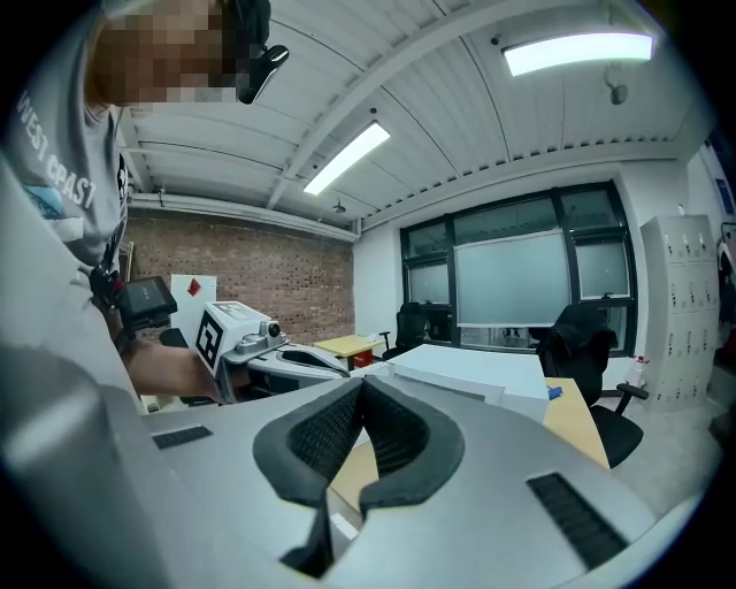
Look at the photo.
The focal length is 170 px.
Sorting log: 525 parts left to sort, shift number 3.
**Of the spot at <369, 214> and the spot at <514, 337>, is the latter farther from the camera?**
No

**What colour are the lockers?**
White or light grey

**depth from camera for the spot at <467, 227>**
Looks like 2.55 metres.

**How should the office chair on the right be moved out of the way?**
Hold it by the backrest or armrest and roll it slowly, without letting the garment on it fall.

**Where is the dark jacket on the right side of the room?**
The dark jacket is draped over the back of an office chair.

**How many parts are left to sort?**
525 parts

**camera to the spot seen at <472, 367> distance pls**
It's 0.45 metres away.

